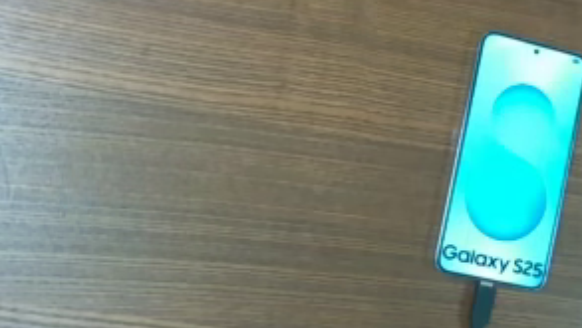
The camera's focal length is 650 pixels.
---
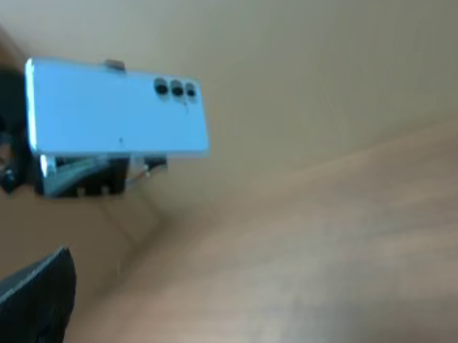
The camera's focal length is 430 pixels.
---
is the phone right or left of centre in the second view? left
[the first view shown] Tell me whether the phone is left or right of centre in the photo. right
